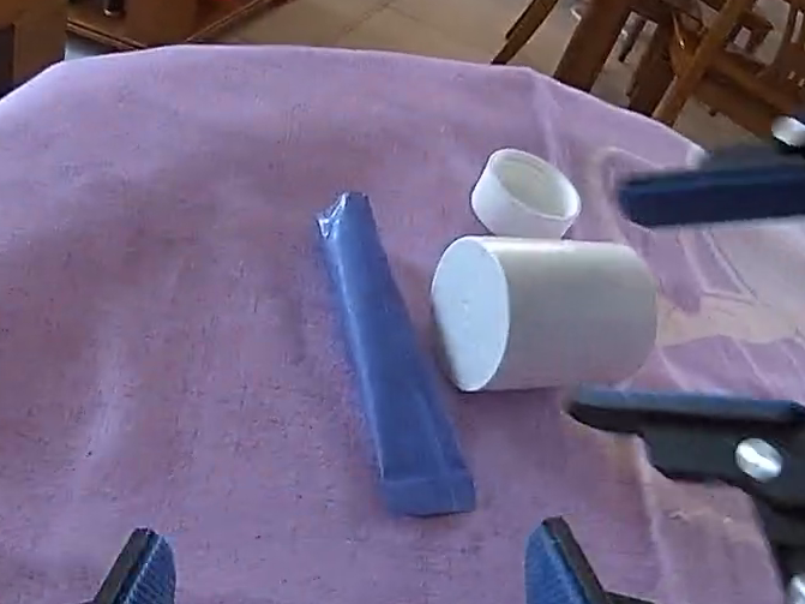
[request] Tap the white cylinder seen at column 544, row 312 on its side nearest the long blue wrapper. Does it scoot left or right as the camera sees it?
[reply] Right
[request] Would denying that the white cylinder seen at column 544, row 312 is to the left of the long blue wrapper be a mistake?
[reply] No
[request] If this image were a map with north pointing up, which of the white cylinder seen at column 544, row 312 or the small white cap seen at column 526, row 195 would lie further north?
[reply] The small white cap
